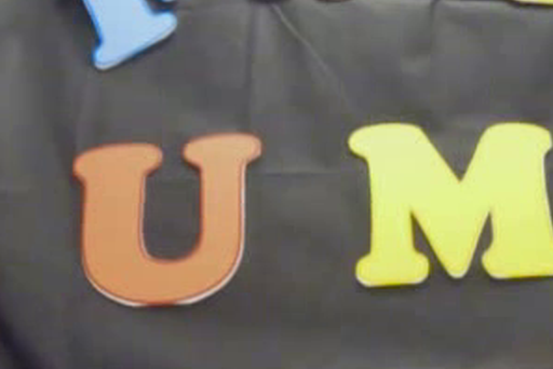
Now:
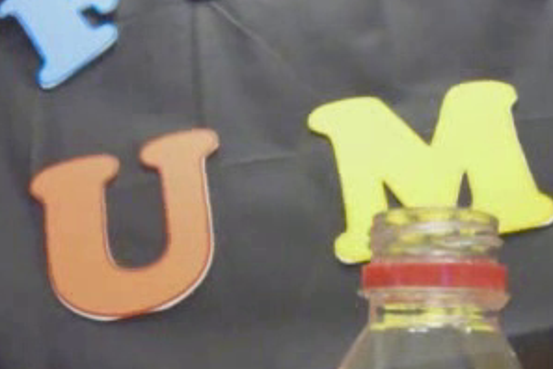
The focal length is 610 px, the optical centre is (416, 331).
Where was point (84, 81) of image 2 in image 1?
[138, 67]
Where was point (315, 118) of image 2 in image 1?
[356, 138]
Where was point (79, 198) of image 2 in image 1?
[119, 184]
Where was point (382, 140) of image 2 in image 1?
[416, 170]
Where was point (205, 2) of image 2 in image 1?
[266, 5]
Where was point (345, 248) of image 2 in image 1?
[366, 271]
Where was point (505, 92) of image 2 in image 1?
[542, 137]
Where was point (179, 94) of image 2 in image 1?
[229, 94]
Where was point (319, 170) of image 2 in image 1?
[353, 190]
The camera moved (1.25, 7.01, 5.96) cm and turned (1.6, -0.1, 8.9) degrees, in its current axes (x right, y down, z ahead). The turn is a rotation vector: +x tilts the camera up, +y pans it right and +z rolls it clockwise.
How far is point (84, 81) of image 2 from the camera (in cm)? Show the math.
Match in image 1: (138, 67)
Lens distortion: too large to triangulate
Depth by eye ≈ 84.7 cm
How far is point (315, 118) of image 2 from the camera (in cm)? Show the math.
Match in image 1: (356, 138)
Lens distortion: too large to triangulate
Depth by eye ≈ 88.1 cm
